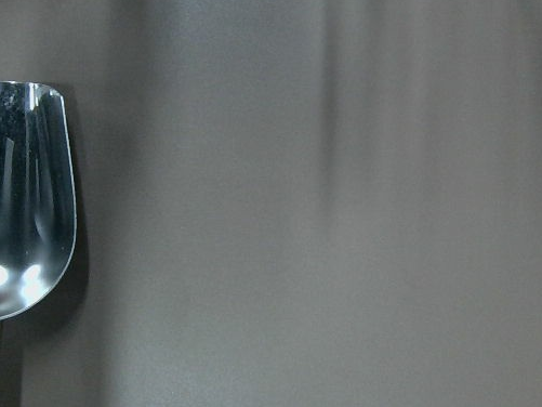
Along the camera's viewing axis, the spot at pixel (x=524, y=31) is 14.3 inches out.
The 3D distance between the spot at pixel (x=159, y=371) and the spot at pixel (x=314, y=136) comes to 7.3 inches.
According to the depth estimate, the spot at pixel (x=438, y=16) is 13.9 inches from the camera.
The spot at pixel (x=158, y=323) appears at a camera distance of 12.7 inches.
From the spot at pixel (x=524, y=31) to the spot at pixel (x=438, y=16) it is 2.5 inches.
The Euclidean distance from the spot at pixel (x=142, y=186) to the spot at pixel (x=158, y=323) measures 3.5 inches.
